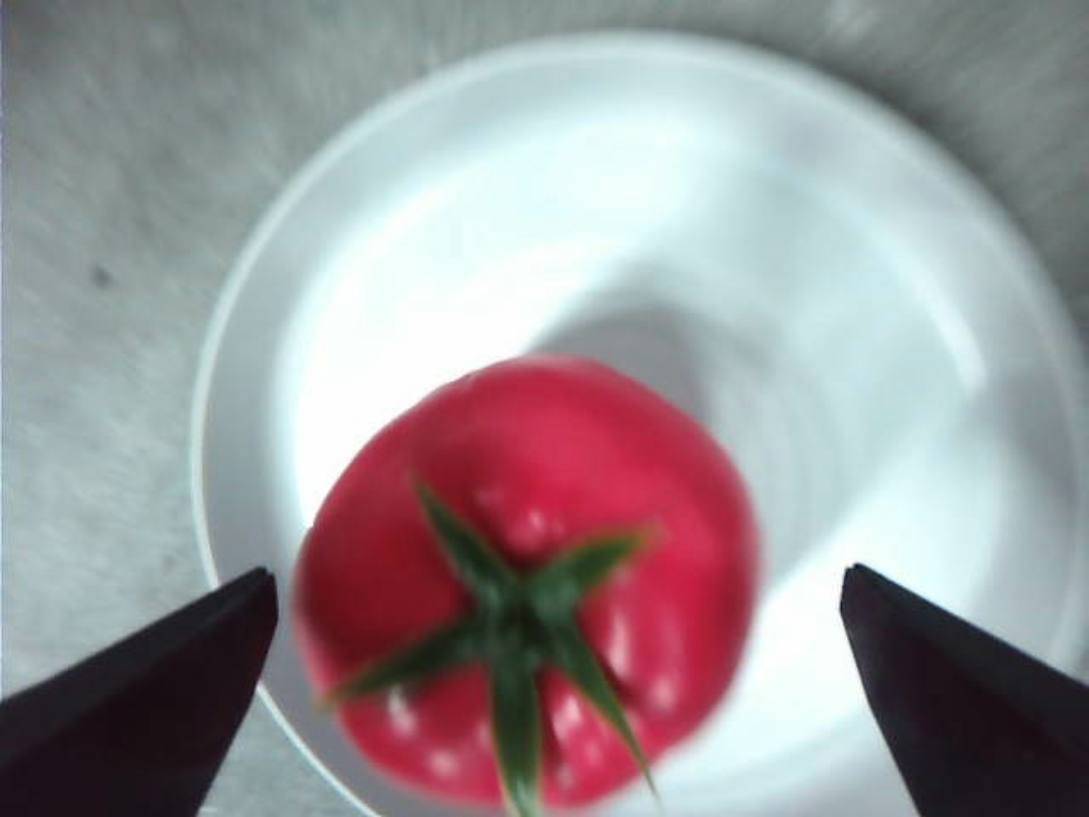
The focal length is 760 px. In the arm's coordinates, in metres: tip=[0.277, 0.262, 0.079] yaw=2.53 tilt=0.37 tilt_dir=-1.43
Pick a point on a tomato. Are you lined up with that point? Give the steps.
Tomato: pixel (531, 581)
Where the gripper would land: (564, 590)
Error right in the image: about -0.003 m
Error up in the image: about 0.005 m
Image right, in the arm's axes = (cos(yaw), sin(yaw)) = (cos(2.53), sin(2.53)) = (-0.819, 0.574)
Image up, in the arm's axes = (-sin(yaw), cos(yaw)) = (-0.574, -0.819)
Move = error right * image right + error up * image up = -0.003 * (-0.819, 0.574) + 0.005 * (-0.574, -0.819) = (0.000, -0.006) m
Target = tip + move = (0.277, 0.262) + (0.000, -0.006) = (0.277, 0.256) m
Distance to move = sqrt(0.000^2 + (-0.006)^2) = 0.006 m
Lined up (within 0.02 m)? 0.006 < 0.02, so yes
